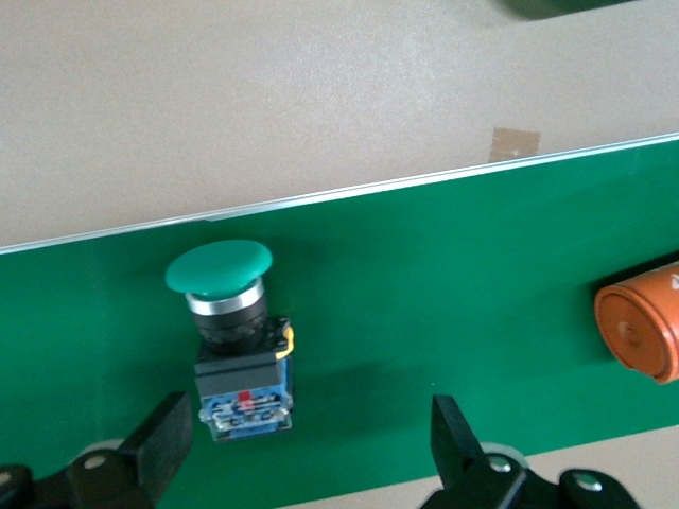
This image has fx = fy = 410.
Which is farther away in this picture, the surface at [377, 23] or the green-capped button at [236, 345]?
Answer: The surface at [377, 23].
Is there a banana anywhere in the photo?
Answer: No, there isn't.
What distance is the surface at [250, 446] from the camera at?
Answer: 7.7 inches.
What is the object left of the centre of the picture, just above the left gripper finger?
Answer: It is a push button with a round, mushroom-shaped green cap.
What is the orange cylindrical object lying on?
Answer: The orange cylindrical object is lying on a green surface.
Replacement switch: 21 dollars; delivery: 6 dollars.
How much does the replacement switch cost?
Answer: 21 dollars
